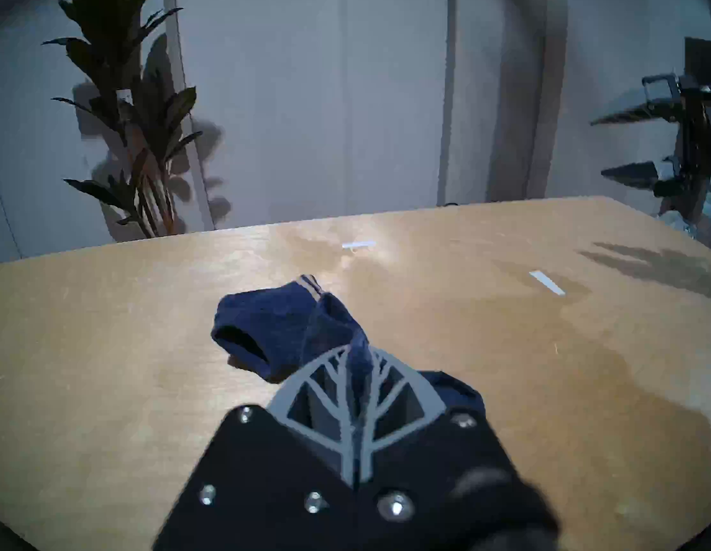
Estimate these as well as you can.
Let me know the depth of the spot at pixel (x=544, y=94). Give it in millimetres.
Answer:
Approx. 1731 millimetres
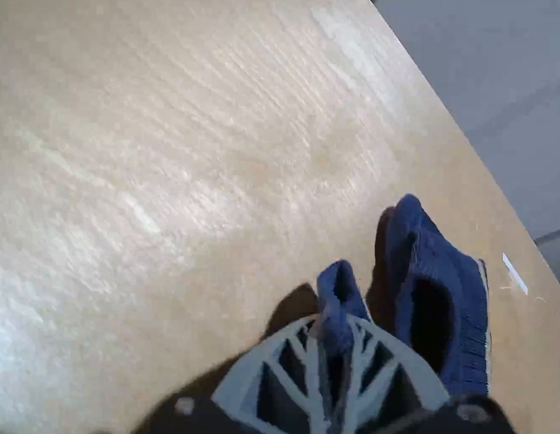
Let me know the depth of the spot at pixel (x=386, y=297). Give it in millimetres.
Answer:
Approx. 200 millimetres
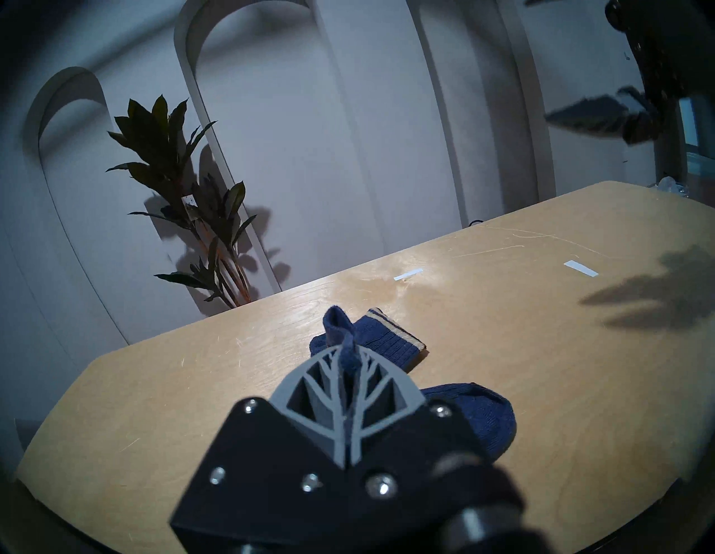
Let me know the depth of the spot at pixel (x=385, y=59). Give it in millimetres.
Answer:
Approx. 1363 millimetres
